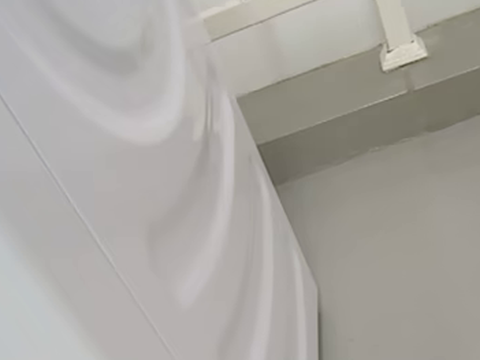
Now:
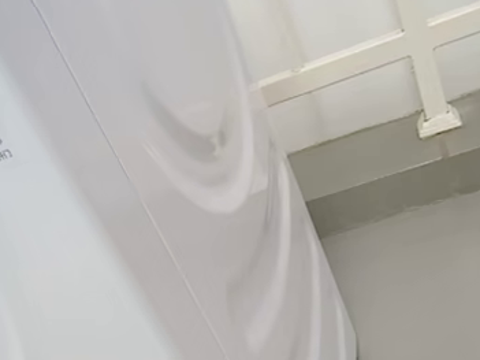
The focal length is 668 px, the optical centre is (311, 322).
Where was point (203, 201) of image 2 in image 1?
[115, 128]
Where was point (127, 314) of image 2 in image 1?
[2, 264]
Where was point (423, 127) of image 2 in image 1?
[386, 59]
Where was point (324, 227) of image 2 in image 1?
[280, 172]
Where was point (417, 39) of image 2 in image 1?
out of view
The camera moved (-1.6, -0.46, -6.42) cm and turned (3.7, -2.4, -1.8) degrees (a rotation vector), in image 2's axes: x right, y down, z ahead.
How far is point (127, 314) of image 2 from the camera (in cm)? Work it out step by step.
Same point in image 1: (2, 264)
Lens distortion: small
Corrected for the turn = (2, 264) rotated by (-3.7, 2.4, 1.8) degrees = (38, 299)
Disparity in x = 38 - 127 = -89 px
Pixels from centre = 38 - 311 = -273 px
Depth = (focal length · move right - pixels from centre · move ahead) / disparity = (668 · (-1.6) - (-273) · (-6.42)) / (-89) = (-1068.8 - 1752.66) / (-89) = -2821.46 / (-89) = 31.7 cm
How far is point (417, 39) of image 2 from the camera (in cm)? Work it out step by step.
Same point in image 1: out of view, so can't triangulate
Depth by eye ≈ 91.6 cm
